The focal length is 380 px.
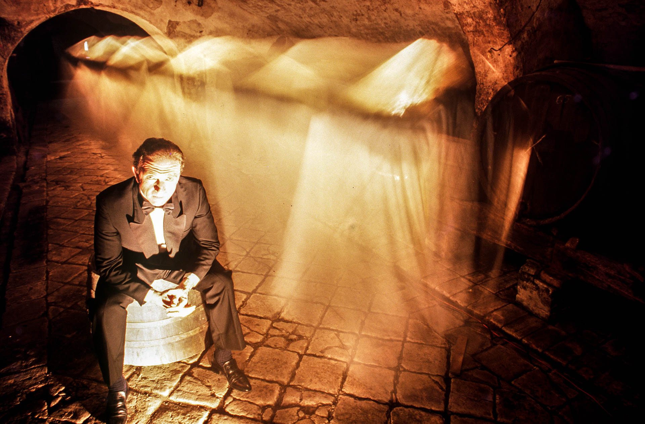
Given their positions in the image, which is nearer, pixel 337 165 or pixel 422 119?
pixel 422 119

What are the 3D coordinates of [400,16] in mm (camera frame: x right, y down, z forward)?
(1122, -2788, 5383)

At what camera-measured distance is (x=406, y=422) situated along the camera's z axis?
9.08 ft

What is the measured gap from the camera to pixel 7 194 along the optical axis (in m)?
6.95

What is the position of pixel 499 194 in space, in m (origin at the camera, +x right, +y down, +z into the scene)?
(1.83, -0.18, 3.90)

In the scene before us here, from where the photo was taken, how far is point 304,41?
25.2 feet

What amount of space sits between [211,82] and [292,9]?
3.36 meters

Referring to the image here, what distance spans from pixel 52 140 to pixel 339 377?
38.3ft

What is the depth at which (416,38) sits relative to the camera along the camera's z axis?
19.2 ft

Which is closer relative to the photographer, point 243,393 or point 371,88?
point 243,393

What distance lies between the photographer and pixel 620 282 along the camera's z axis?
3.07 meters

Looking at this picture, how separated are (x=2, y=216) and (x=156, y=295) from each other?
206 inches

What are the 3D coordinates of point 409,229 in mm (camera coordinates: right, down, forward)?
(1291, 260, 5594)

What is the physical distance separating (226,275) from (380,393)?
5.10ft

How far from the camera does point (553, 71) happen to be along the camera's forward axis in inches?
127

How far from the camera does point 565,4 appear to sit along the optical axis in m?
3.92

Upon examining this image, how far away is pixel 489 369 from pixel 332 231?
3.14 metres

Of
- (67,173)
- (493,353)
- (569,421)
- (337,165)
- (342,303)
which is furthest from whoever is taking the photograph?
(67,173)

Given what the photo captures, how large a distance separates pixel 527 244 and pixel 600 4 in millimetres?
2564

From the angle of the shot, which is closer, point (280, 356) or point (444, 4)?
point (280, 356)

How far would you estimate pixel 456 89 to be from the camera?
4992 millimetres

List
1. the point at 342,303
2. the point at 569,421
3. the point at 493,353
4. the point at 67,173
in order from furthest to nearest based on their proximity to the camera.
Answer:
the point at 67,173, the point at 342,303, the point at 493,353, the point at 569,421

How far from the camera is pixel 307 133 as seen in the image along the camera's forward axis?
7363 mm
